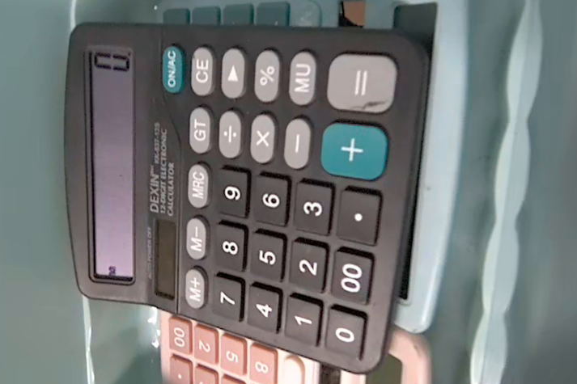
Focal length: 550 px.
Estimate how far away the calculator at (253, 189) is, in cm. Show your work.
Real size ≈ 14.7 cm
Edges: (66, 169), (413, 206)
Apparent size = √((413 - 66)² + (206 - 169)²) = 349 px
Distance from the camera = focal length × real size / apparent size = 550 × 14.7 / 349 = 23.2 cm
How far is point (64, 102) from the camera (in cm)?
24.3
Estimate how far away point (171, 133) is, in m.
0.227
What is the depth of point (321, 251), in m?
0.206
